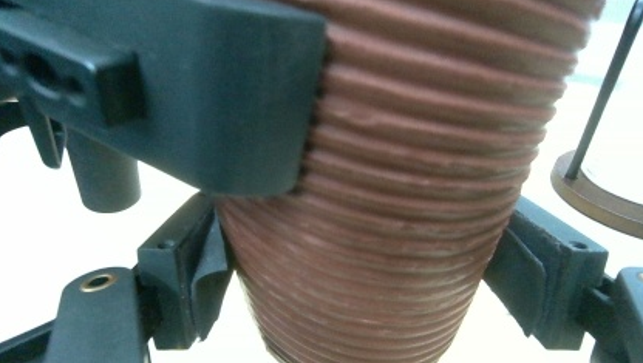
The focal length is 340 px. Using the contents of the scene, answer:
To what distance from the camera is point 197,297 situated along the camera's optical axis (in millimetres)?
66

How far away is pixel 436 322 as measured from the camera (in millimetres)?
67

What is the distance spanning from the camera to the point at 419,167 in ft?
0.142

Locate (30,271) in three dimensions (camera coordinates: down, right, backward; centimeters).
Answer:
(5.3, -17.1, -19.7)

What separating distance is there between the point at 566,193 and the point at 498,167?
0.239 m

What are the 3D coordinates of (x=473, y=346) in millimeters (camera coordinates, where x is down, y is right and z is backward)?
(75, 69, -151)

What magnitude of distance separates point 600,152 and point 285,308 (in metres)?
0.257

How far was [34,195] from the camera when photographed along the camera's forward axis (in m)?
0.261

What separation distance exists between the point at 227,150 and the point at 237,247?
1.24 inches

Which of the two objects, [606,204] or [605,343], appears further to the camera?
[606,204]

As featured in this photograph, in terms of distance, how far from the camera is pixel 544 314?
0.068 m

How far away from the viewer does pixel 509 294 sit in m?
0.077

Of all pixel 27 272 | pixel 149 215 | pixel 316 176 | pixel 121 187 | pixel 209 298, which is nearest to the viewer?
pixel 316 176

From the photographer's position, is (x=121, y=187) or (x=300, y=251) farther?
(x=121, y=187)

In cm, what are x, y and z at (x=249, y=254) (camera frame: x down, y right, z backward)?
(1.4, -1.4, -6.3)

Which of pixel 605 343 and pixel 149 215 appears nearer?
pixel 605 343

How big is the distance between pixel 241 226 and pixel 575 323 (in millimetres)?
69

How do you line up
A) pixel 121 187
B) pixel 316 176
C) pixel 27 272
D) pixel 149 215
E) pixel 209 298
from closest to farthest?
1. pixel 316 176
2. pixel 209 298
3. pixel 121 187
4. pixel 27 272
5. pixel 149 215

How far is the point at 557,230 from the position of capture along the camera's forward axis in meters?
0.068

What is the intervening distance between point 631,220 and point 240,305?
0.238 m

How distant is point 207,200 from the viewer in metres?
0.080

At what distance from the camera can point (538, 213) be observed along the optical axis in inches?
2.95
